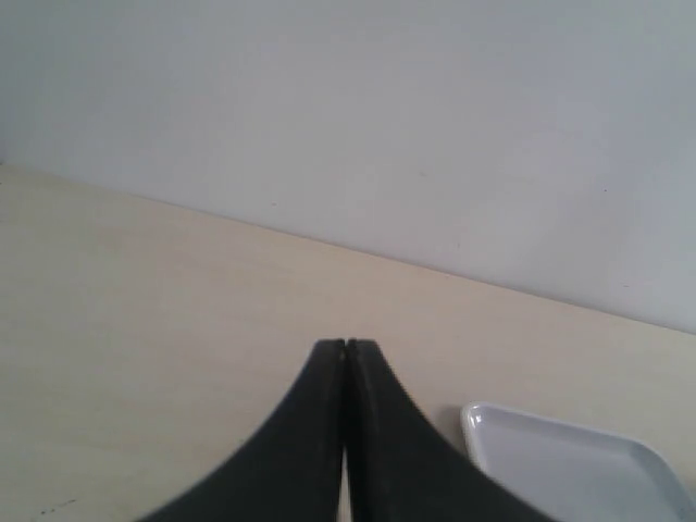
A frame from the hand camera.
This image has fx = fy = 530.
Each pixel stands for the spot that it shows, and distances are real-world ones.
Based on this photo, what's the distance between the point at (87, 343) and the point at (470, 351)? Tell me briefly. About 36.3 cm.
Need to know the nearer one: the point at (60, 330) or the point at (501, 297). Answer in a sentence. It looks like the point at (60, 330) is nearer.
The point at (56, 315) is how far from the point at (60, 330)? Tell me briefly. Around 1.9 cm, point to point.
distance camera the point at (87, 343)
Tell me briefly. 42.1 cm from the camera.
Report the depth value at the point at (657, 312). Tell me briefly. About 77.9 cm.
